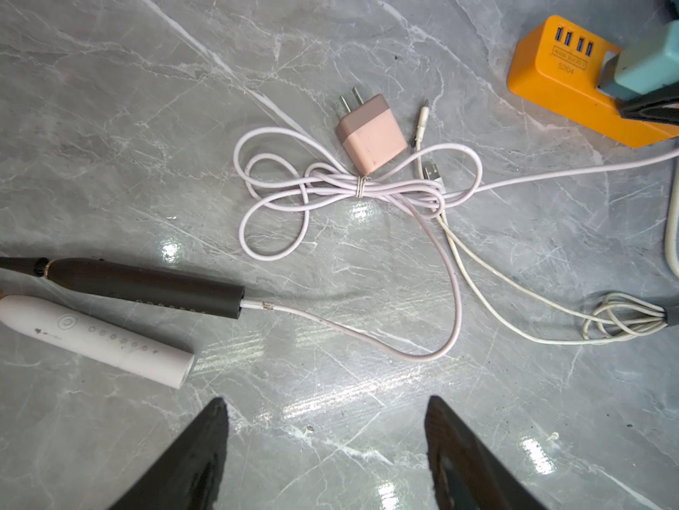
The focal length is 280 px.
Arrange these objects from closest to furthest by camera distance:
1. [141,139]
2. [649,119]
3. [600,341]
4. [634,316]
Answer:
[141,139]
[649,119]
[600,341]
[634,316]

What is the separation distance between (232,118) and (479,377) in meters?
0.311

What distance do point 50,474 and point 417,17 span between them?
464 mm

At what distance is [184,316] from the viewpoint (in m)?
0.228

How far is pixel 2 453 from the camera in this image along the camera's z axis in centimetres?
20.9

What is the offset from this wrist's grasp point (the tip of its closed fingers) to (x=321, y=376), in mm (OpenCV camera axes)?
(-12, 51, 155)

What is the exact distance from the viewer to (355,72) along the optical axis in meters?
0.245

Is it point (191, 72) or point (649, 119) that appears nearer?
point (191, 72)

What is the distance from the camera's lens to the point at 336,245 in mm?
248

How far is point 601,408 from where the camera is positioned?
308mm

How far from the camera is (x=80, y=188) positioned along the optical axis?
8.26 inches

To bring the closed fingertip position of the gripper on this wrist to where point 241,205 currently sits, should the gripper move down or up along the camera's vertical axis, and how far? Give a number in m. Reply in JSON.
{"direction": "up", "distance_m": 0.087}

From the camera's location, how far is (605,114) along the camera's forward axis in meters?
0.266

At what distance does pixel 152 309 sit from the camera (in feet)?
0.731

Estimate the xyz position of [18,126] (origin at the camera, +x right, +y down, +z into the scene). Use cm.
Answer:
(-23.8, -8.9, 20.0)

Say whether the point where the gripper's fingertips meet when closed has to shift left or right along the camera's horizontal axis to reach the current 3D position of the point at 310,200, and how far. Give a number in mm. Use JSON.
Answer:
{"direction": "left", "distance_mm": 22}

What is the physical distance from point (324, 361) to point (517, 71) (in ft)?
0.970

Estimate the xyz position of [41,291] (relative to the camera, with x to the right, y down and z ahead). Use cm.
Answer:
(-22.6, 2.6, 20.8)

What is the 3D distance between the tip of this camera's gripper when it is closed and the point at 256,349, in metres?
0.161

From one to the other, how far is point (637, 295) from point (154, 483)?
0.429 metres

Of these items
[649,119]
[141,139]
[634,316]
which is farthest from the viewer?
[634,316]

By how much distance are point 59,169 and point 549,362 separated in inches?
18.06

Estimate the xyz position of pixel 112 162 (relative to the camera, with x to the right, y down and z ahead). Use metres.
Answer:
(-0.176, -0.067, 0.213)

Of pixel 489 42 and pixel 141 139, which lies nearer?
pixel 141 139

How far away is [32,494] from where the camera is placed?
0.703 feet

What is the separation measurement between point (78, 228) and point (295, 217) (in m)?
0.166

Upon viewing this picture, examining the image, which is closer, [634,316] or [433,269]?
[433,269]
